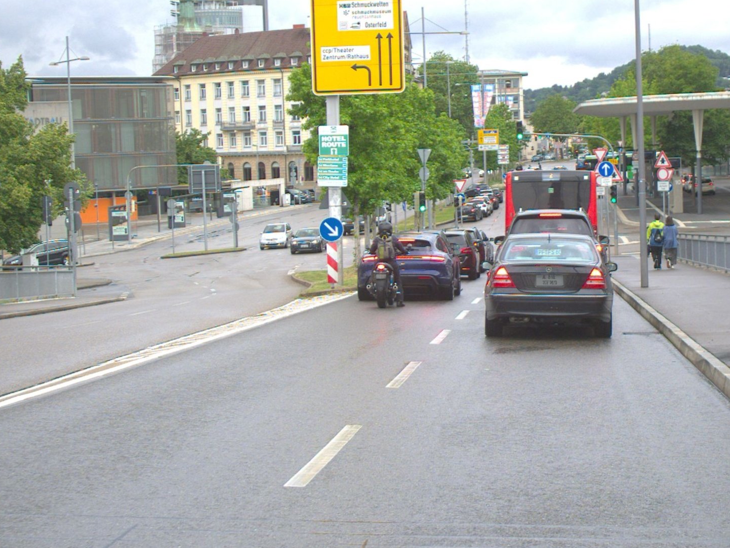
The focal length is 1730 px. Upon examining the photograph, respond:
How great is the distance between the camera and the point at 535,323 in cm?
2290

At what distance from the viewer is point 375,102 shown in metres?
52.0

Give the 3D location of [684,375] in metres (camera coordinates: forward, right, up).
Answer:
(17.36, 3.21, -1.01)

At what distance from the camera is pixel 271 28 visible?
4276cm

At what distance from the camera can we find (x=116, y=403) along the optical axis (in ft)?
47.6

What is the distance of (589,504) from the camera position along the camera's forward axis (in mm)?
9456

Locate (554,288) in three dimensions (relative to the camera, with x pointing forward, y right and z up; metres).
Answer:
(22.10, 2.42, -0.19)

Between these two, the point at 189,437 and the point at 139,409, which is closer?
the point at 189,437

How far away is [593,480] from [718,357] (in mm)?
7708

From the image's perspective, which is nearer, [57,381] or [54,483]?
[54,483]

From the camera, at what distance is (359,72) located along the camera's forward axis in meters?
43.1

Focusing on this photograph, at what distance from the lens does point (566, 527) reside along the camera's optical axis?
8675 millimetres

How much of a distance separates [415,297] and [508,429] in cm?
1971

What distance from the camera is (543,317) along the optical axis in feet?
73.7

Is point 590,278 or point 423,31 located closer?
point 590,278

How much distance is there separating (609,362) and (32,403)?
7.07 meters

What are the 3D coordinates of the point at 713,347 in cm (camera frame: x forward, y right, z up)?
(1915, 387, -81)

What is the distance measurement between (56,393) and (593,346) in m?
8.34

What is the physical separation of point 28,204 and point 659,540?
66304 mm

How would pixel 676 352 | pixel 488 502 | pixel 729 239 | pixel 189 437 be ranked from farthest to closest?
pixel 729 239 > pixel 676 352 > pixel 189 437 > pixel 488 502

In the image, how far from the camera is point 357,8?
42978mm

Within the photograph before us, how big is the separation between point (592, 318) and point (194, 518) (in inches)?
551

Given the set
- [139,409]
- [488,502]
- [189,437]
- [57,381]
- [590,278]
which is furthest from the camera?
[590,278]
